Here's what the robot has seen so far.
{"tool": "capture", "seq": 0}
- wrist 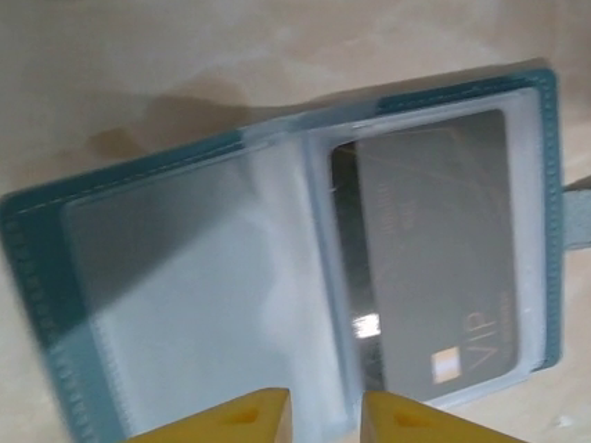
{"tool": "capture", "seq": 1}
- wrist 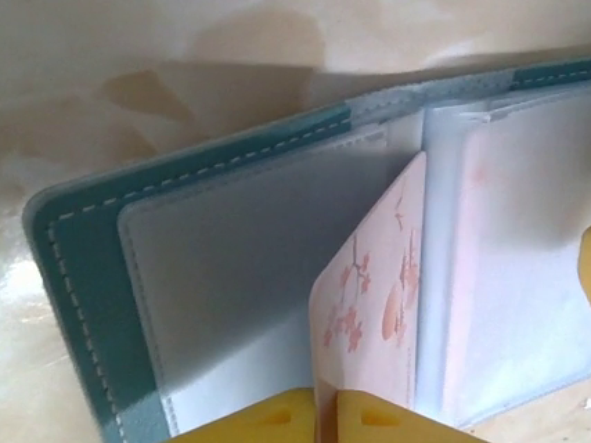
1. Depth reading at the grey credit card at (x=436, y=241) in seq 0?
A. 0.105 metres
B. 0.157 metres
B
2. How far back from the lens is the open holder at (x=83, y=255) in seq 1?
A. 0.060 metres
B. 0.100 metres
B
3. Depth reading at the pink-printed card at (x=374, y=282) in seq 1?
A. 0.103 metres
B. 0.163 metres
A
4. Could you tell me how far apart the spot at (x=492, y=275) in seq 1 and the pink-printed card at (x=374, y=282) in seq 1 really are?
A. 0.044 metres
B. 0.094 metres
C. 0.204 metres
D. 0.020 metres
A
